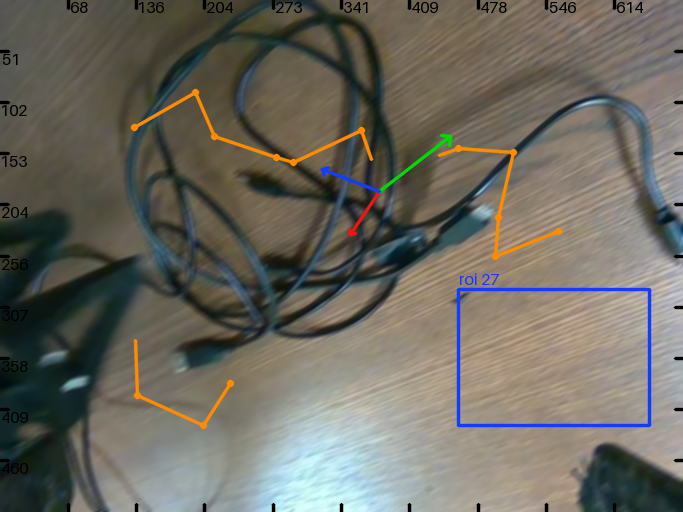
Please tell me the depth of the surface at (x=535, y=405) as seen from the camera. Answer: 29.6 centimeters
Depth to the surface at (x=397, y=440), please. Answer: 33.3 centimeters
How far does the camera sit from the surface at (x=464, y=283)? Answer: 28.5 centimeters
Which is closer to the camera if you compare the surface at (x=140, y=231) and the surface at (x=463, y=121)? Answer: The surface at (x=463, y=121)
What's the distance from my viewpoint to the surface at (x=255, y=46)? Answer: 27.7 centimeters
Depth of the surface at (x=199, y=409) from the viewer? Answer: 37.8 centimeters
